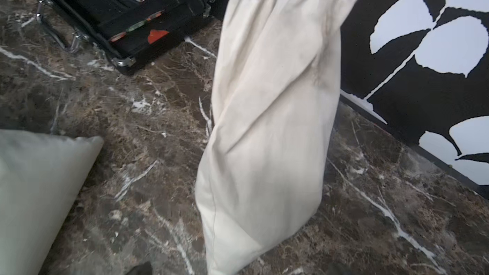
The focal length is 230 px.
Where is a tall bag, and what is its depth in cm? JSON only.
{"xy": [267, 105], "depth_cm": 17.5}
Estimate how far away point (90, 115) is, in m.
0.36
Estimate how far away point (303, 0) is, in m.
0.14
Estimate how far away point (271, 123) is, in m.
0.20
